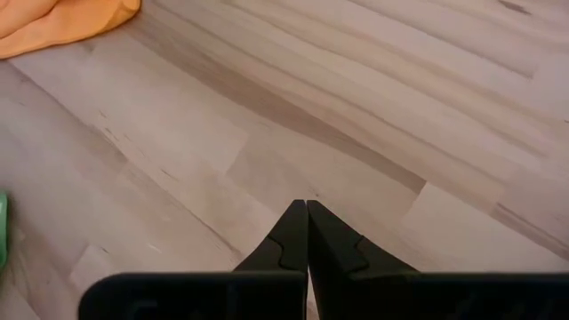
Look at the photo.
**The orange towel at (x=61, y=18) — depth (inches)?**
14.4 inches

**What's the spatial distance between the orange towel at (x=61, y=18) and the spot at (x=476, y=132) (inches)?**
19.1 inches

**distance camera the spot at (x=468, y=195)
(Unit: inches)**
8.9 inches

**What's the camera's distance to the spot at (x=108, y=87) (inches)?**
13.3 inches

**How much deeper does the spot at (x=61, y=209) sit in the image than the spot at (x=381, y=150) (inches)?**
2.7 inches

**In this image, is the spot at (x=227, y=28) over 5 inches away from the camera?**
yes

